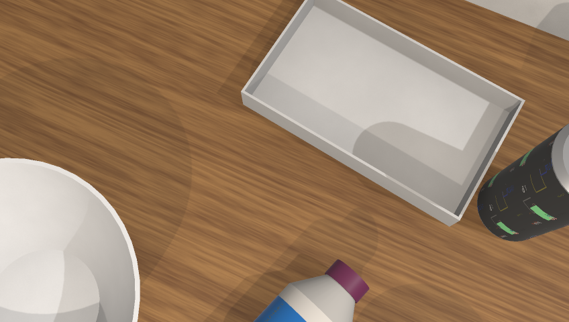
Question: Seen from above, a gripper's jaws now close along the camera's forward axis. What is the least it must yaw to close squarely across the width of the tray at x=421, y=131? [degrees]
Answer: 32

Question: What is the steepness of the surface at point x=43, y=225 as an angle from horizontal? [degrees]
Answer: 57

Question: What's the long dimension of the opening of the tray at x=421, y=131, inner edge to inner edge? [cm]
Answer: 18.5

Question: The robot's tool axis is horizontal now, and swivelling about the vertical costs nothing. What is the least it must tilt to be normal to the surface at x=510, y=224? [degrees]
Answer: 0

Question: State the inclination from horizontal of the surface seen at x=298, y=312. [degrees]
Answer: 21

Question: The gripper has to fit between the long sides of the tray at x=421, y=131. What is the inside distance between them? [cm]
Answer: 10.6

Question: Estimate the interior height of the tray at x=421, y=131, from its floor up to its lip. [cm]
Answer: 2.4

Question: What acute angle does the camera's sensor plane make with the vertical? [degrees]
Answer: 74

